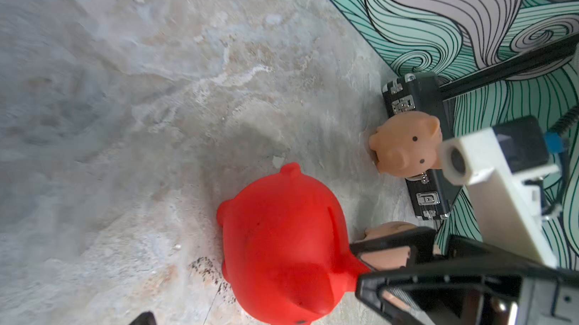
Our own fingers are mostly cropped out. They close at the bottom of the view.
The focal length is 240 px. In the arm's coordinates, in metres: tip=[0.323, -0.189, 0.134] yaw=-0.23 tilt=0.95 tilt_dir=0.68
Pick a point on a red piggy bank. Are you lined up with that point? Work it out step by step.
Red piggy bank: at (291, 269)
Where the gripper would land if it went straight down: (168, 282)
Offset right in the picture ≈ 0.049 m
Offset up in the picture ≈ 0.013 m
Picture right, in the arm's axes = (cos(yaw), sin(yaw)) = (cos(-0.23), sin(-0.23)) = (0.974, -0.228)
Picture up, in the arm's axes = (-sin(yaw), cos(yaw)) = (0.228, 0.974)
Move = offset right × picture right + offset up × picture up = 0.049 × (0.974, -0.228) + 0.013 × (0.228, 0.974) = (0.051, 0.001) m
Target = tip + move = (0.323, -0.189) + (0.051, 0.001) = (0.374, -0.188) m
Length of the move = √(0.051² + 0.001²) = 0.051 m
Lined up (within 0.02 m)? 0.051 ≥ 0.02, so no
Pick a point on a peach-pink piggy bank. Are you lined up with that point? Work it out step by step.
Peach-pink piggy bank: at (404, 142)
Where the gripper would land if it went straight down: (168, 282)
Offset right in the picture ≈ 0.332 m
Offset up in the picture ≈ 0.177 m
Picture right, in the arm's axes = (cos(yaw), sin(yaw)) = (cos(-0.23), sin(-0.23)) = (0.974, -0.228)
Picture up, in the arm's axes = (-sin(yaw), cos(yaw)) = (0.228, 0.974)
Move = offset right × picture right + offset up × picture up = 0.332 × (0.974, -0.228) + 0.177 × (0.228, 0.974) = (0.364, 0.097) m
Target = tip + move = (0.323, -0.189) + (0.364, 0.097) = (0.687, -0.092) m
Length of the move = √(0.364² + 0.097²) = 0.377 m
Lined up (within 0.02 m)? 0.377 ≥ 0.02, so no
